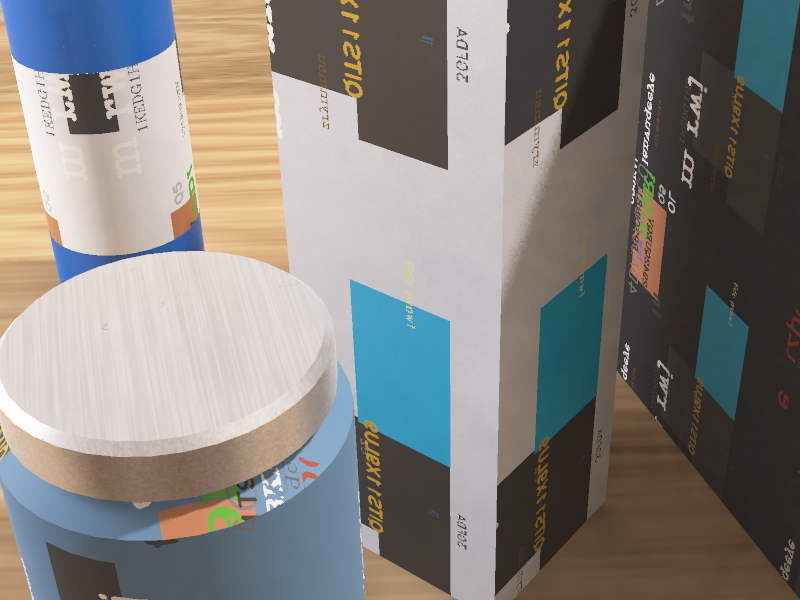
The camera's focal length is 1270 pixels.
What's the distance to the spot at [632, 298] from the camera position?
Answer:
Approximately 456 millimetres.
How far from the camera would you say the jar near [180, 436] is?
Answer:
I'd say 230 millimetres.
what depth is the spot at [436, 385] at
Answer:
It's about 348 millimetres away.
Is it the spot at [615, 417] or the spot at [286, 287] that's farther from the camera?
Answer:
The spot at [615, 417] is further away.
From the jar near [180, 436], how far is the spot at [558, 514]?
Answer:
I get 192 millimetres.
Estimate the distance that separates the spot at [436, 385] and the spot at [740, 346].
Answer:
I'd say 103 millimetres.
How far does the camera sit from the spot at [229, 569]?
Answer:
Its depth is about 244 millimetres.
How far is the spot at [740, 346] from me, looking through this camera?
Answer:
389 millimetres from the camera.
